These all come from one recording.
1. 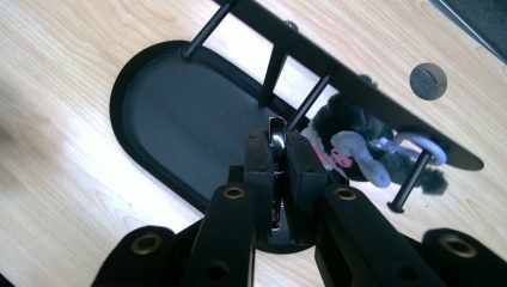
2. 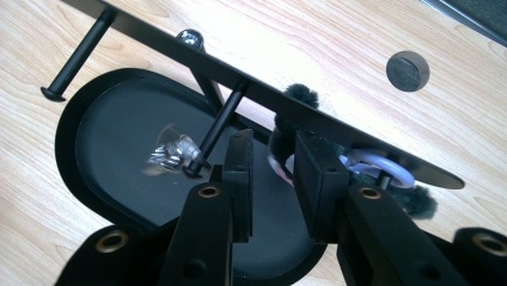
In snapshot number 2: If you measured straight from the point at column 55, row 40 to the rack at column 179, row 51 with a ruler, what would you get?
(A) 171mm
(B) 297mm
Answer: (B) 297mm
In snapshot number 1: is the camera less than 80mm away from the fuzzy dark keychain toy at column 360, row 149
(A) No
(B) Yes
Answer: (A) No
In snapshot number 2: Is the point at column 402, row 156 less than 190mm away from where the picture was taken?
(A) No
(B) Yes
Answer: (B) Yes
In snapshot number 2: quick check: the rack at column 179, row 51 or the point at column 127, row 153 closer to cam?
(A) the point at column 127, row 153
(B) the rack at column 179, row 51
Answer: (B) the rack at column 179, row 51
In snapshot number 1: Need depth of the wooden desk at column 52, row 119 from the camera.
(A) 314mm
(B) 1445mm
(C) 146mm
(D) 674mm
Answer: (A) 314mm
